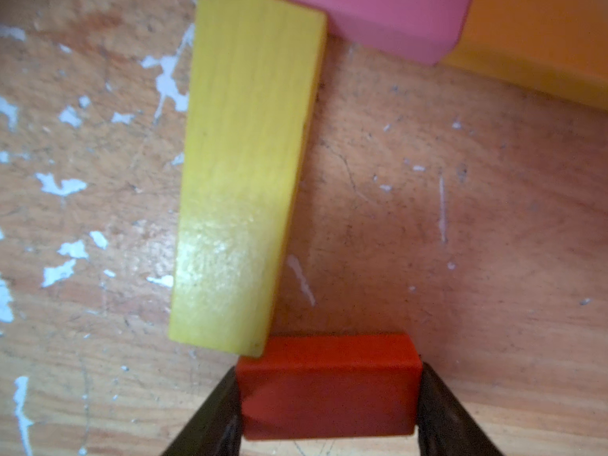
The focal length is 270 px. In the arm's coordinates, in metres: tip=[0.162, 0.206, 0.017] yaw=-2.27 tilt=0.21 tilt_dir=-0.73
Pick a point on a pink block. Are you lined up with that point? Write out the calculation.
Pink block: pixel (390, 22)
Spot straight below the gripper: (332, 381)
Error right in the picture ≈ 0.014 m
Error up in the picture ≈ 0.102 m
Picture right, in the arm's axes = (cos(yaw), sin(yaw)) = (cos(-2.27), sin(-2.27)) = (-0.644, -0.765)
Picture up, in the arm's axes = (-sin(yaw), cos(yaw)) = (0.765, -0.644)
Move = error right * picture right + error up * picture up = 0.014 * (-0.644, -0.765) + 0.102 * (0.765, -0.644) = (0.069, -0.076) m
New position = tip + move = (0.162, 0.206) + (0.069, -0.076) = (0.231, 0.130) m
Length of the move = sqrt(0.069^2 + (-0.076)^2) = 0.103 m
Lined up (within 0.02 m)? 0.103 >= 0.02, so no
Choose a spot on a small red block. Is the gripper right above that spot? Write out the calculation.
Small red block: pixel (329, 366)
Spot straight below the gripper: (332, 381)
Error right in the picture ≈ -0.001 m
Error up in the picture ≈ 0.014 m
Picture right, in the arm's axes = (cos(yaw), sin(yaw)) = (cos(-2.27), sin(-2.27)) = (-0.644, -0.765)
Picture up, in the arm's axes = (-sin(yaw), cos(yaw)) = (0.765, -0.644)
Move = error right * picture right + error up * picture up = -0.001 * (-0.644, -0.765) + 0.014 * (0.765, -0.644) = (0.011, -0.008) m
New position = tip + move = (0.162, 0.206) + (0.011, -0.008) = (0.173, 0.198) m
Length of the move = sqrt(0.011^2 + (-0.008)^2) = 0.014 m
Lined up (within 0.02 m)? 0.014 < 0.02, so yes
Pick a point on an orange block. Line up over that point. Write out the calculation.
Orange block: pixel (574, 51)
Spot straight below the gripper: (332, 381)
Error right in the picture ≈ 0.059 m
Error up in the picture ≈ 0.096 m
Picture right, in the arm's axes = (cos(yaw), sin(yaw)) = (cos(-2.27), sin(-2.27)) = (-0.644, -0.765)
Picture up, in the arm's axes = (-sin(yaw), cos(yaw)) = (0.765, -0.644)
Move = error right * picture right + error up * picture up = 0.059 * (-0.644, -0.765) + 0.096 * (0.765, -0.644) = (0.035, -0.107) m
New position = tip + move = (0.162, 0.206) + (0.035, -0.107) = (0.197, 0.099) m
Length of the move = sqrt(0.035^2 + (-0.107)^2) = 0.113 m
Already lined up (within 0.02 m)? 0.113 >= 0.02, so no
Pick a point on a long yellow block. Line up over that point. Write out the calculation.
Long yellow block: pixel (242, 182)
Spot straight below the gripper: (332, 381)
Error right in the picture ≈ -0.025 m
Error up in the picture ≈ 0.067 m
Picture right, in the arm's axes = (cos(yaw), sin(yaw)) = (cos(-2.27), sin(-2.27)) = (-0.644, -0.765)
Picture up, in the arm's axes = (-sin(yaw), cos(yaw)) = (0.765, -0.644)
Move = error right * picture right + error up * picture up = -0.025 * (-0.644, -0.765) + 0.067 * (0.765, -0.644) = (0.067, -0.024) m
New position = tip + move = (0.162, 0.206) + (0.067, -0.024) = (0.229, 0.182) m
Length of the move = sqrt(0.067^2 + (-0.024)^2) = 0.071 m
Already lined up (within 0.02 m)? 0.071 >= 0.02, so no
